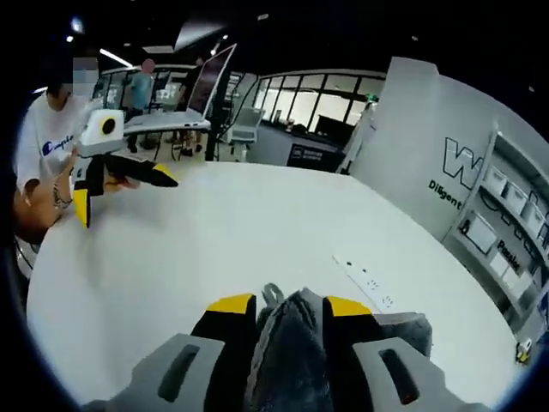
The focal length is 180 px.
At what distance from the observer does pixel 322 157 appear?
2.329 meters

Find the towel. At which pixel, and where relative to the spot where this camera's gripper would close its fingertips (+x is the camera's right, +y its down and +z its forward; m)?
(292, 343), offset (-0.005, 0.042, -0.018)

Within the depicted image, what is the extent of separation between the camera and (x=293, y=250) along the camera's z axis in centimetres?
30.5

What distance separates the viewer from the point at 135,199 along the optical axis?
27.5 cm

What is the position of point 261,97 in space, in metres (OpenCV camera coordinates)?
(-0.775, -3.897, 5.153)

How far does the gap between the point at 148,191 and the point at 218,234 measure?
0.206 meters

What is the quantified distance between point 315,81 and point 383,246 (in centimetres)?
473.2

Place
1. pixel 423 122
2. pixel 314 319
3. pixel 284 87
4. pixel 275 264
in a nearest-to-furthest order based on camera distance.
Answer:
pixel 314 319 < pixel 275 264 < pixel 423 122 < pixel 284 87

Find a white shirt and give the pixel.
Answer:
(43, 142)

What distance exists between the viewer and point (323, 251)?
324 millimetres

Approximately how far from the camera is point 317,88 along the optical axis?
3.634 metres

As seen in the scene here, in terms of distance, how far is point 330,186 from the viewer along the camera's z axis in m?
0.665

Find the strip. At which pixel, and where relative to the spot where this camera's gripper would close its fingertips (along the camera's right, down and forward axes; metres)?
[369,279], offset (0.144, 0.065, 0.161)

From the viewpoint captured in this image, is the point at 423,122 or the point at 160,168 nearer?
the point at 160,168

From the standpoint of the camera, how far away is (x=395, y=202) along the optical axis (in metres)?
2.172

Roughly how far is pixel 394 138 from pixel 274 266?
258.1cm

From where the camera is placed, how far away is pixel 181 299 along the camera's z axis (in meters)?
0.167

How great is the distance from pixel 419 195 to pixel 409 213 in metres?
0.288

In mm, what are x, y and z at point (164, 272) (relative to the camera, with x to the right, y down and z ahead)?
(-154, 76, 186)

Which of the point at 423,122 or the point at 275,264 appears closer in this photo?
the point at 275,264
